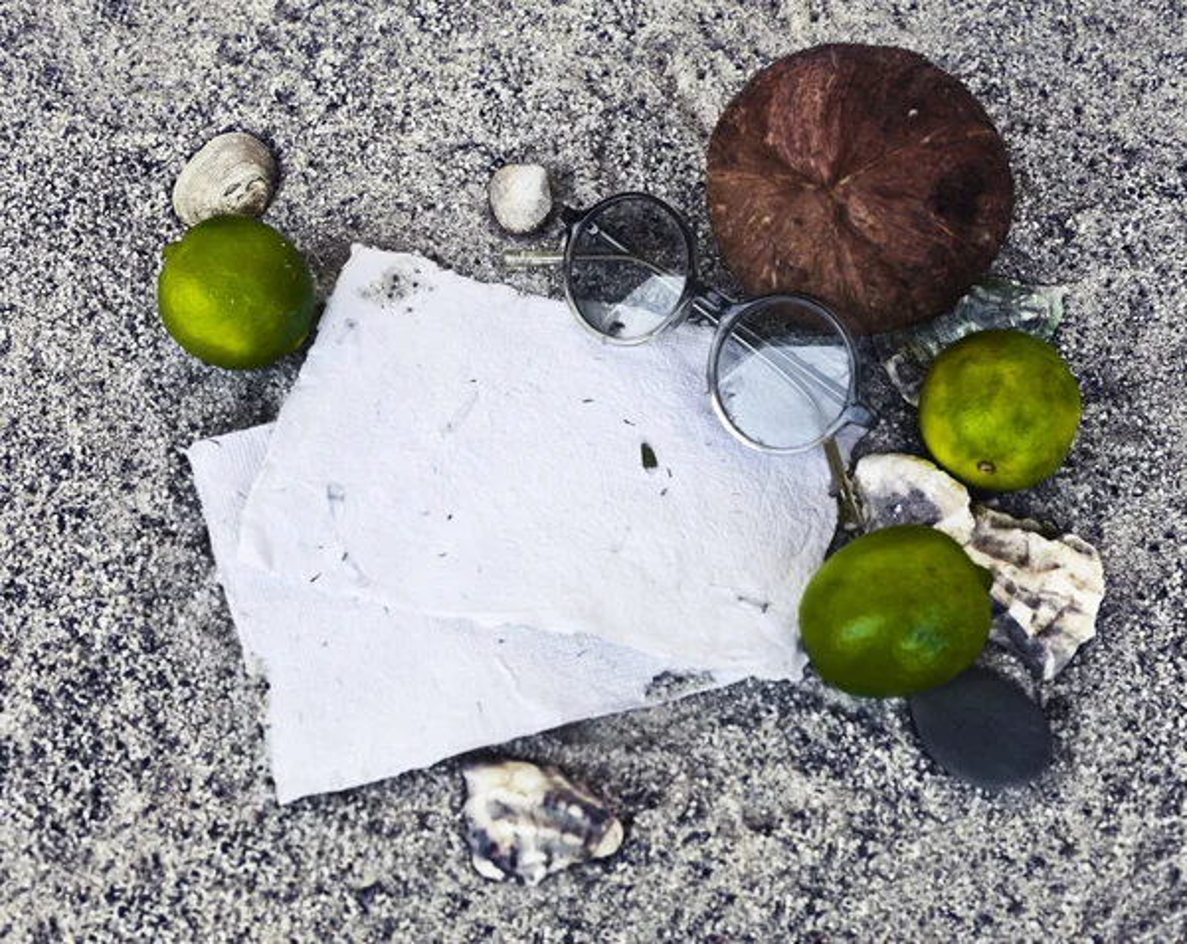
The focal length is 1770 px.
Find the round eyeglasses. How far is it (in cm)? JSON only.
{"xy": [750, 339], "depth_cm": 64.7}
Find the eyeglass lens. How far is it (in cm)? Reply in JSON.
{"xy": [784, 375], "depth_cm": 64.7}
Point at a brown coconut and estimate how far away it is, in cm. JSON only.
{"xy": [859, 185], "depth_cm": 59.8}
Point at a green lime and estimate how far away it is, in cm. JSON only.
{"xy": [895, 612], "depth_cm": 57.8}
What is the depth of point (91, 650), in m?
0.648
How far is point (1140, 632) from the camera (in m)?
0.648
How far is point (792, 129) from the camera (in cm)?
60.6
